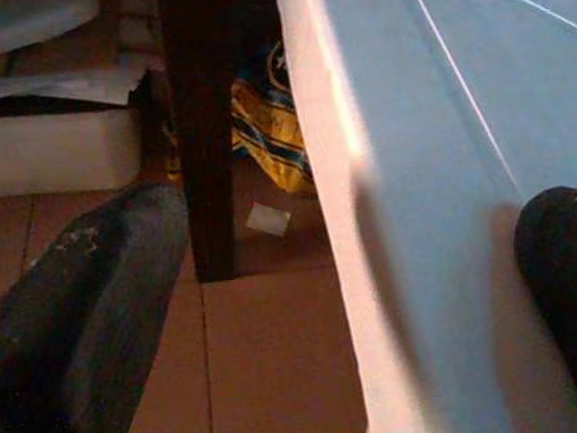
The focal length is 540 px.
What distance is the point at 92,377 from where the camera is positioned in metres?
0.066

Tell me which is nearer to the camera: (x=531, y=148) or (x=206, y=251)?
(x=531, y=148)

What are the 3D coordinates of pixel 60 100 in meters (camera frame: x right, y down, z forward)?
(-0.333, -0.170, 0.806)

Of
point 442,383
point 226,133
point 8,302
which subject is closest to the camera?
point 8,302

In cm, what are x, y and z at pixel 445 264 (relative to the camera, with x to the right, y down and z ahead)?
(3.0, 0.9, 10.2)

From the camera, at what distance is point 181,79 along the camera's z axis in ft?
1.701

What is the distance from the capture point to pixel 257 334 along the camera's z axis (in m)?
0.838

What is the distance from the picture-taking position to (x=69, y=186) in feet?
3.090

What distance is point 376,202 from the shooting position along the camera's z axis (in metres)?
0.114

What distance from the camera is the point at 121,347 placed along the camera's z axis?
0.074 m

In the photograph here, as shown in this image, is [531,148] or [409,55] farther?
[409,55]

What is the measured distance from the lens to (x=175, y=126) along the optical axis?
1.886ft

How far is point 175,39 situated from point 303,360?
1.703 ft

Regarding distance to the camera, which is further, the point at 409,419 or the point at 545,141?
the point at 545,141

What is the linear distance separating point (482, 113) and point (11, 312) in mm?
104

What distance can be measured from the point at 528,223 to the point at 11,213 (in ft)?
3.189

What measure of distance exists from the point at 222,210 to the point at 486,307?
645mm

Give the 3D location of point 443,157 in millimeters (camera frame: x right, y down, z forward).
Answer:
(34, -13, 118)

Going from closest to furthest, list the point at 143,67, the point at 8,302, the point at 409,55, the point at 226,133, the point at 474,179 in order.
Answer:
the point at 8,302, the point at 474,179, the point at 409,55, the point at 226,133, the point at 143,67

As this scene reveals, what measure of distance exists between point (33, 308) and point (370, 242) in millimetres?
67

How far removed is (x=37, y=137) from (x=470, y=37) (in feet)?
2.638

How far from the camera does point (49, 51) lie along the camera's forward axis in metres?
0.801

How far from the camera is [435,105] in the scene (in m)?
0.127
